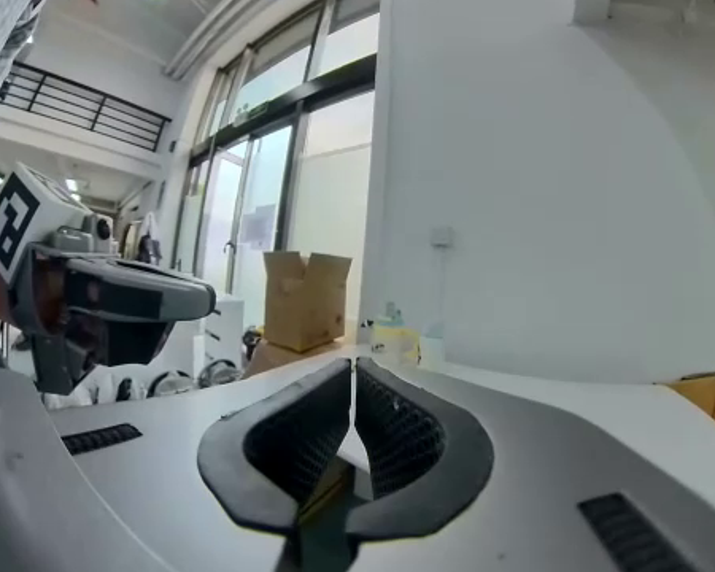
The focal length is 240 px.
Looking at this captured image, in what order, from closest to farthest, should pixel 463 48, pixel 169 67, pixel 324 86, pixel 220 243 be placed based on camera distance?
pixel 463 48, pixel 324 86, pixel 220 243, pixel 169 67

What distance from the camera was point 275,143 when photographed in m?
2.090

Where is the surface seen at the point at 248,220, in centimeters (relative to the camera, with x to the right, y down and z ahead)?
(-111.5, -64.9, 224.5)

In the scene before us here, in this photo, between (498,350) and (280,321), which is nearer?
(498,350)

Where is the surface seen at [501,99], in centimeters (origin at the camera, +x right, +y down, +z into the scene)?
(66.5, -80.7, 78.5)

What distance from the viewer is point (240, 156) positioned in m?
2.465

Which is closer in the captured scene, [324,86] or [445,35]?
[445,35]

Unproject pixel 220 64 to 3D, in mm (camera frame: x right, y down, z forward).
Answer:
(-2721, -4219, 3043)

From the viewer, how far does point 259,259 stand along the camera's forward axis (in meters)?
2.112

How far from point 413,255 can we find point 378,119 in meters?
0.772

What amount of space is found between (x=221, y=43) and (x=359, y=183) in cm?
437.5

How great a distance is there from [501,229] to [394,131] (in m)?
0.729

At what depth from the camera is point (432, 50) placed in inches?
36.06

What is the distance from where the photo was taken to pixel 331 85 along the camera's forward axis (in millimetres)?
1571

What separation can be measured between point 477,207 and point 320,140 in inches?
60.65

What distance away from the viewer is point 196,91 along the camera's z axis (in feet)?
9.883

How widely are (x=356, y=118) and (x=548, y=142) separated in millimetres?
1416

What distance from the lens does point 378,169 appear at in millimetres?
1120

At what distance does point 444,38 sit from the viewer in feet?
2.857

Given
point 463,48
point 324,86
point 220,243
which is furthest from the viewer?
point 220,243

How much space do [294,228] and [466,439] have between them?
2.033 m

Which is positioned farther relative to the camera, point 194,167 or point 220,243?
point 194,167

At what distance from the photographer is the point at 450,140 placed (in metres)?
0.932
